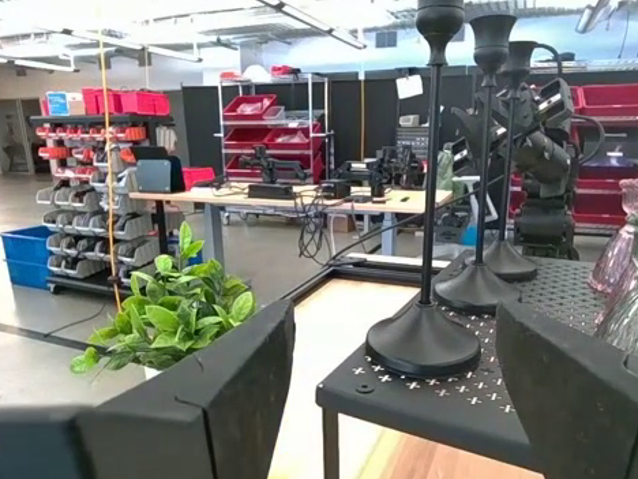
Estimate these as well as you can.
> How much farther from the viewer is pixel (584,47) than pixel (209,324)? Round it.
3.9 m
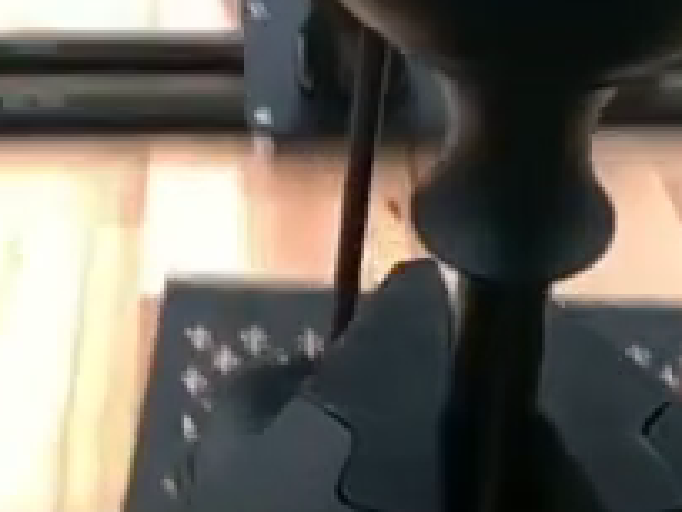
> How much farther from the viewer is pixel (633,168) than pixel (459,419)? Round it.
0.5 m
